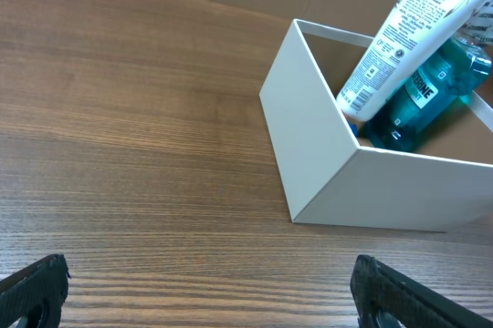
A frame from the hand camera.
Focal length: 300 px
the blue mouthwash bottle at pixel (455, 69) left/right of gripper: Right
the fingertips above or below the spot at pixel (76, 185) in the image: Below
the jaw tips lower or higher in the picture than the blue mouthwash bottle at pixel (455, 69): Lower
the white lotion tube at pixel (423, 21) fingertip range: 312 millimeters
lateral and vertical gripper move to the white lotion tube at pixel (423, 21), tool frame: Right: 196 millimeters, up: 72 millimeters
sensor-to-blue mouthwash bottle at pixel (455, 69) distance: 279 millimeters
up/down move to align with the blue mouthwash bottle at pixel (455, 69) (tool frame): Up: 31 millimeters
